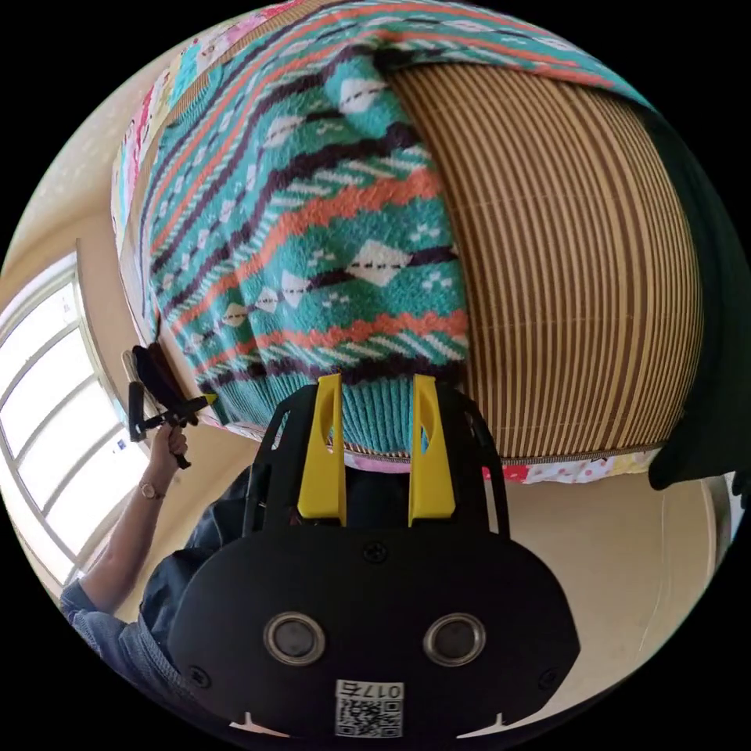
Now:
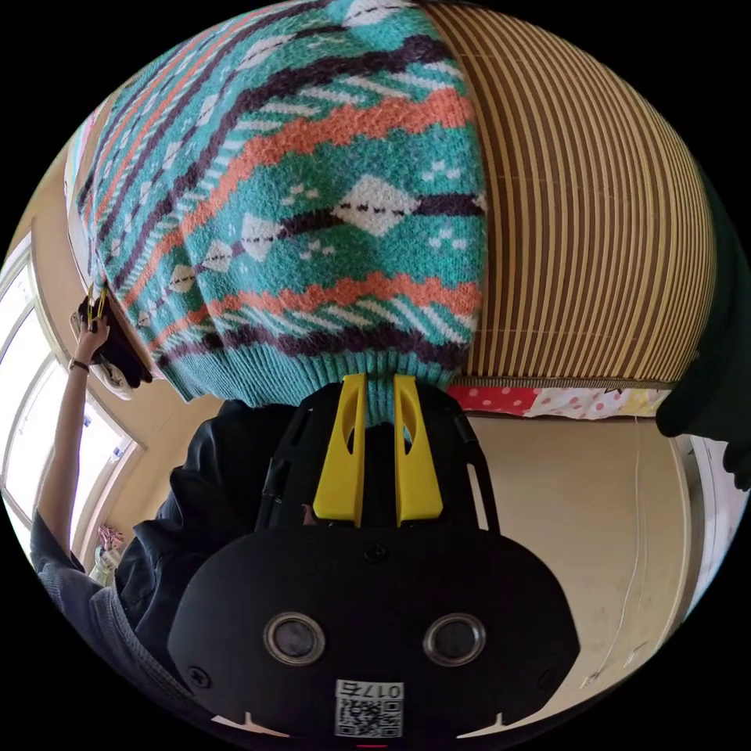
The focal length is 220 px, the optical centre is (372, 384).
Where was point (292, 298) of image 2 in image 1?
[317, 337]
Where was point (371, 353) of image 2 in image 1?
[384, 381]
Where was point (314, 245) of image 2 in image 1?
[333, 295]
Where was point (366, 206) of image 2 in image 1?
[371, 264]
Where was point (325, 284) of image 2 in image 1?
[343, 325]
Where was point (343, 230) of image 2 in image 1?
[355, 283]
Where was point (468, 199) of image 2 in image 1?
[448, 249]
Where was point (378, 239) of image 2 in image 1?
[382, 288]
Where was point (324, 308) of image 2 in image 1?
[343, 344]
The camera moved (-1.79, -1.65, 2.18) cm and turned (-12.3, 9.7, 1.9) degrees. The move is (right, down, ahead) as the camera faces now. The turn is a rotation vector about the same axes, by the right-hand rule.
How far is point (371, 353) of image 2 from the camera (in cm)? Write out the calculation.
Match in image 1: (384, 381)
Lens distortion: small
With the camera's turn undone = (384, 381) rotated by (12.3, -9.7, -1.9) degrees = (345, 333)
Parallax in x = 345 - 371 = -26 px
Pixels from centre = 345 - 372 = -27 px
Depth = (focal length · move right - pixels from centre · move ahead) / parallax = (220 · (-1.79) - (-27) · 2.18) / (-26) = (-393.8 - (-58.86)) / (-26) = -334.94 / (-26) = 12.9 cm
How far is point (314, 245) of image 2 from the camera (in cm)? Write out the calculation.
Match in image 1: (333, 295)
Lens distortion: too large to triangulate
Depth ≈ 8.7 cm
